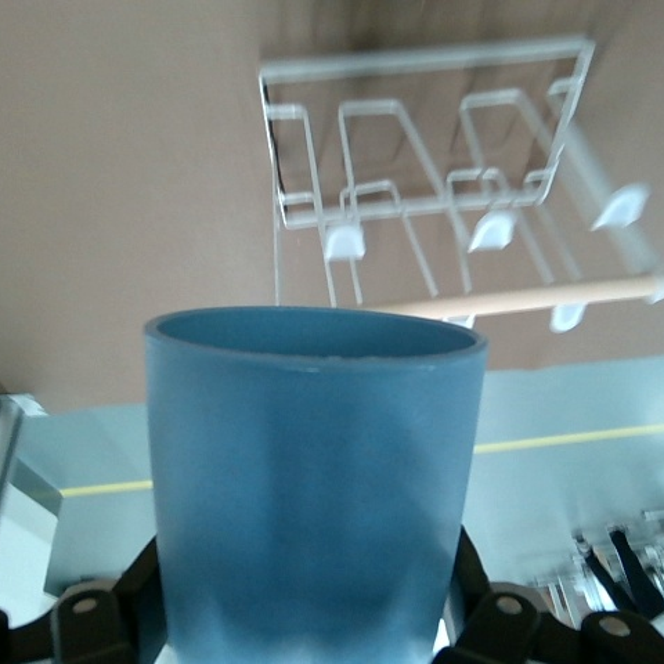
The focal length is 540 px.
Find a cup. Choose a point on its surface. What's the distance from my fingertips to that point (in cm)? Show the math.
Where the fingertips would meet: at (315, 540), depth ≈ 16.4 cm
Cup: at (313, 476), depth ≈ 9.3 cm
Ahead = object depth − fingertip depth = 9.3 − 16.4 = -7.1 cm
Right of the fingertips ≈ 0.4 cm
Down from the fingertips ≈ -3.8 cm
Total distance = √(ahead² + right² + down²) = √((-7.1)² + 0.4² + (-3.8)²) = 8.1 cm
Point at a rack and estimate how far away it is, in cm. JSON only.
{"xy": [428, 168], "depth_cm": 41.7}
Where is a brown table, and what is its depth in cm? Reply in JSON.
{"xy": [83, 168], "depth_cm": 39.6}
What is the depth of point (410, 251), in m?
0.507
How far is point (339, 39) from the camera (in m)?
0.345
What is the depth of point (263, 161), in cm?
41.0
